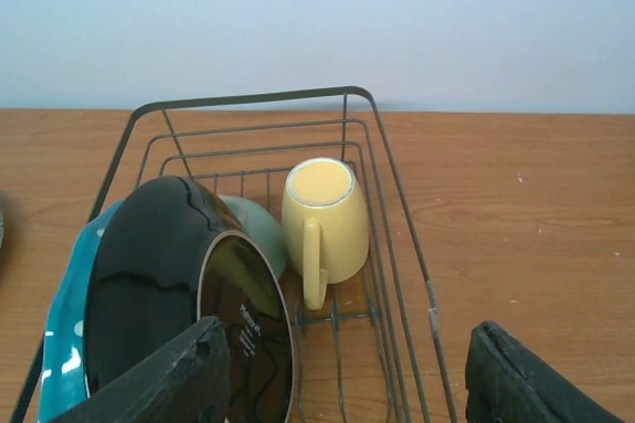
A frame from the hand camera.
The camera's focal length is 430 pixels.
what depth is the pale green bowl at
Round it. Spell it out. Forty centimetres.
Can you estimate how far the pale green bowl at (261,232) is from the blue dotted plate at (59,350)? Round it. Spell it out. Twenty-one centimetres.
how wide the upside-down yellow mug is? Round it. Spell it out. Seven centimetres.
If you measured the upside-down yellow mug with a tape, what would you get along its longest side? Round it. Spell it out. Eleven centimetres.
